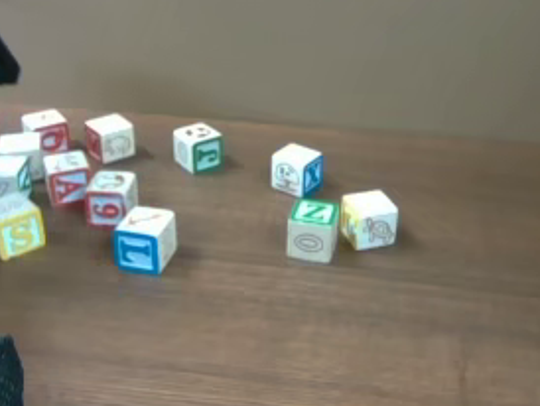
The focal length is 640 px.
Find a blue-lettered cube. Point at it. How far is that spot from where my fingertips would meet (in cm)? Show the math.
Where the fingertips would meet: pixel (331, 380), depth ≈ 9.5 cm
Blue-lettered cube: pixel (296, 160), depth ≈ 50.9 cm
Forward = object depth - fingertip depth = 50.9 - 9.5 = 41.4 cm
Right of the fingertips ≈ -2.9 cm
Down from the fingertips ≈ -2.3 cm
Total distance = √(forward² + right² + down²) = √(41.4² + (-2.9)² + (-2.3)²) = 41.6 cm
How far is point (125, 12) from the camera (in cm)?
60.7
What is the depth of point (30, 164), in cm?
50.5
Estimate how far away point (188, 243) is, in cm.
44.7
